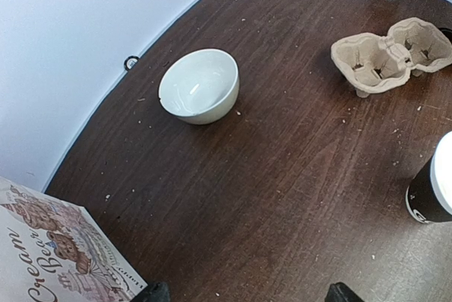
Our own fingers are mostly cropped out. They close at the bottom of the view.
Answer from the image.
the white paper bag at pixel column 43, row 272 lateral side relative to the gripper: left
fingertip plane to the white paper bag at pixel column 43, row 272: 4 centimeters
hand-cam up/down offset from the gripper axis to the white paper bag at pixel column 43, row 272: down by 7 centimeters
